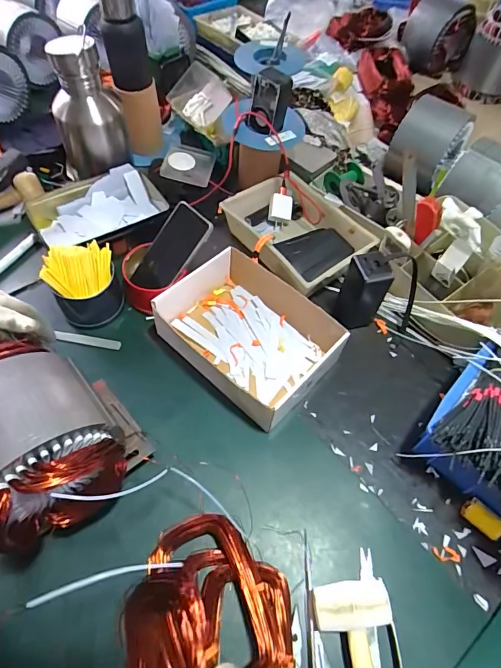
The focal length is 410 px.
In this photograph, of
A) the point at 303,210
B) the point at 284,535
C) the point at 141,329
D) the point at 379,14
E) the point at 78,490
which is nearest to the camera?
the point at 78,490

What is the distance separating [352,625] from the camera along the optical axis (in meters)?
0.43

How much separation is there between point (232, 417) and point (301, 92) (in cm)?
70.6

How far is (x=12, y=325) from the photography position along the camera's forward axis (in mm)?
455

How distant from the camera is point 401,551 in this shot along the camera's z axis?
50.6 centimetres

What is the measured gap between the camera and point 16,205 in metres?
0.75

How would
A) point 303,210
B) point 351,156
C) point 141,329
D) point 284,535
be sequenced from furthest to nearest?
point 351,156
point 303,210
point 141,329
point 284,535

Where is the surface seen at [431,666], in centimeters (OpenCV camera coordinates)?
(19.8, 36.3, 44.3)

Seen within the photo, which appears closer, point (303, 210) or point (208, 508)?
point (208, 508)

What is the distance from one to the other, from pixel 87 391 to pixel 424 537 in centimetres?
44.8

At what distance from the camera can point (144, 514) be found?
0.51 m

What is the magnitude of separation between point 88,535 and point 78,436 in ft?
0.62

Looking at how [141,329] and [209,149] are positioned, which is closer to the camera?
[141,329]

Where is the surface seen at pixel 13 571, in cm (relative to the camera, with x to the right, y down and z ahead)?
(-27.1, 27.1, 46.4)

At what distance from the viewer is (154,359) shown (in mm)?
636

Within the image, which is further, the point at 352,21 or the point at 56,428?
the point at 352,21

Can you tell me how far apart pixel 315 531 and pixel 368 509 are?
0.08 m

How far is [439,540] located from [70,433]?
1.517ft

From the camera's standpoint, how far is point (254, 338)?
650 mm

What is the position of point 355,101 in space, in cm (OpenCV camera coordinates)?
(27.7, -61.2, 107.0)

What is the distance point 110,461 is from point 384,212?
0.67 m

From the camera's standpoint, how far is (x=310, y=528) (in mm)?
516

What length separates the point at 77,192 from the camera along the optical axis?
2.385 feet
